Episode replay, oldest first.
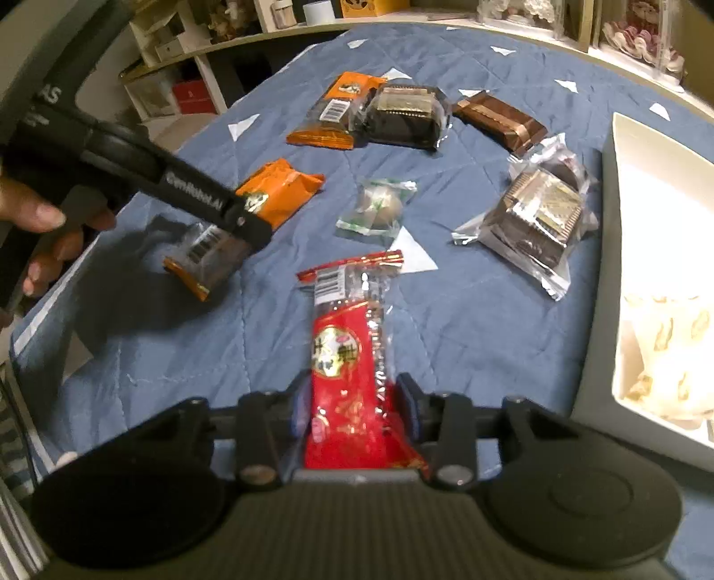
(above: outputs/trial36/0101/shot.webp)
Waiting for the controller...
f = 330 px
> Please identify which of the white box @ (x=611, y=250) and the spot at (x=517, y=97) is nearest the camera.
the white box @ (x=611, y=250)
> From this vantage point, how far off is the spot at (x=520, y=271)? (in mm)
195mm
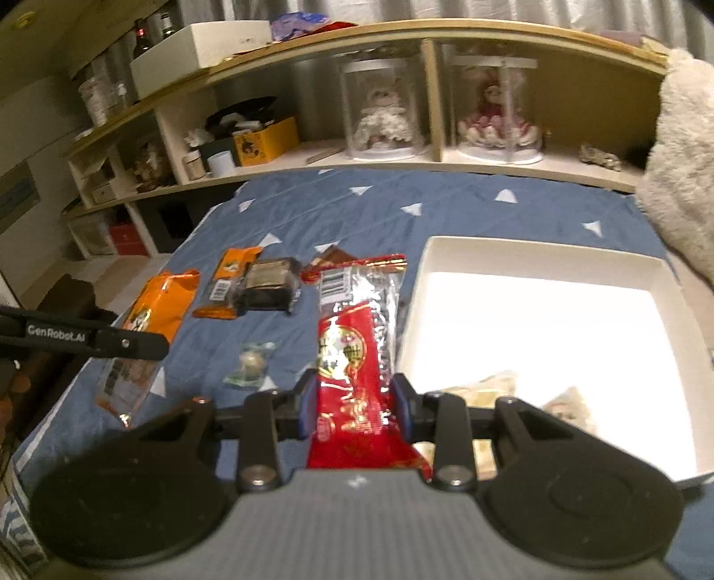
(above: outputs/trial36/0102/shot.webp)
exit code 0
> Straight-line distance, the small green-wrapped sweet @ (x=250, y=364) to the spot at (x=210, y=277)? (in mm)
183mm
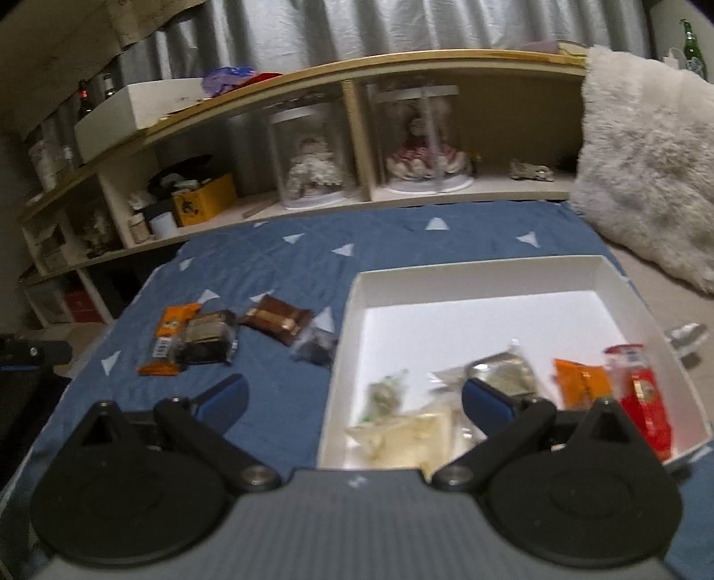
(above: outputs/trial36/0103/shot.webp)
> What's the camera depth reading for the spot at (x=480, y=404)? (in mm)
109mm
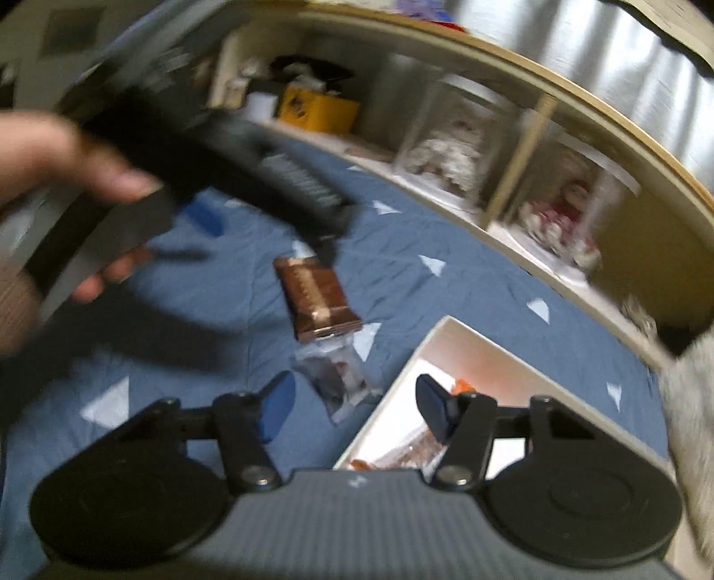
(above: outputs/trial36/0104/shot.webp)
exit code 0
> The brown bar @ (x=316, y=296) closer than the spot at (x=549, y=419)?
nope
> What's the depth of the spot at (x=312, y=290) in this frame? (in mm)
276mm
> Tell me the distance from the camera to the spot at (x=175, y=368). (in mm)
198mm
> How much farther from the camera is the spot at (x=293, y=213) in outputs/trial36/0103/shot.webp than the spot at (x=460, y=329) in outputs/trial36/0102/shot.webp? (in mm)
334mm
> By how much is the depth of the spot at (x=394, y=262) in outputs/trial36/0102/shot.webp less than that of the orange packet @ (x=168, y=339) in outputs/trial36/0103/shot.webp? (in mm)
199mm
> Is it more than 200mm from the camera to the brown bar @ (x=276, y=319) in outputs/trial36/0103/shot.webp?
yep
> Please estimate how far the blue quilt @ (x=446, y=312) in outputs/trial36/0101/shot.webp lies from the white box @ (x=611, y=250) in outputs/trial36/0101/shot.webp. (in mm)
113mm
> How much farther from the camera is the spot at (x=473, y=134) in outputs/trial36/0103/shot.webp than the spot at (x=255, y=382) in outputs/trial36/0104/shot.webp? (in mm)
524mm
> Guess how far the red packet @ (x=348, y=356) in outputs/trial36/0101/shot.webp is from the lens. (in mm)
140mm
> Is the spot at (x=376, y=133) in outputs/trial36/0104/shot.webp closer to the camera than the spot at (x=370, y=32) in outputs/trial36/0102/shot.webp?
nope
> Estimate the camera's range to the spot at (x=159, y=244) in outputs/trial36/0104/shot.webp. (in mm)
265mm
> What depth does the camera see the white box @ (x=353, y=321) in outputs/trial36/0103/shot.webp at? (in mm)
350mm
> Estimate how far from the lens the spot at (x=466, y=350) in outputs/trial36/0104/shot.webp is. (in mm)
261mm
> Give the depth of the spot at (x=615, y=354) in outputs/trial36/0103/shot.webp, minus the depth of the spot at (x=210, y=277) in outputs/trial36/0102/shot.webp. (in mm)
-201mm
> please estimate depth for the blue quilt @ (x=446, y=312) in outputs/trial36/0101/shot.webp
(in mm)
188mm
